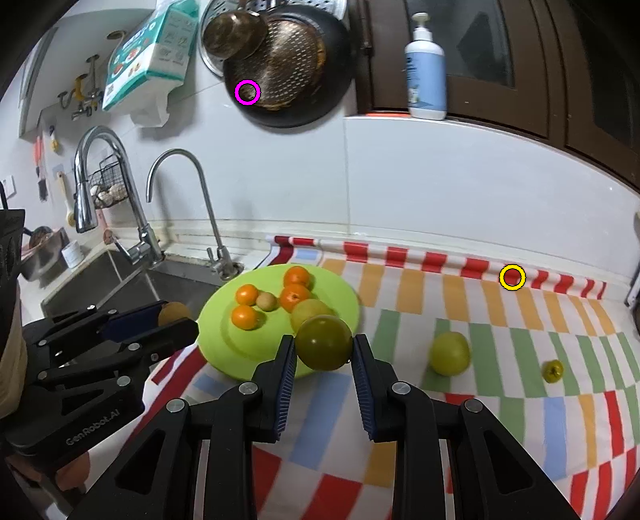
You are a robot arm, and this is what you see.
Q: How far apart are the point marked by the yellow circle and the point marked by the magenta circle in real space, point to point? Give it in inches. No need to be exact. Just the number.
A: 21
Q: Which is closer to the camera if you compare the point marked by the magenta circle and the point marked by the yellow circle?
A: point marked by the magenta circle
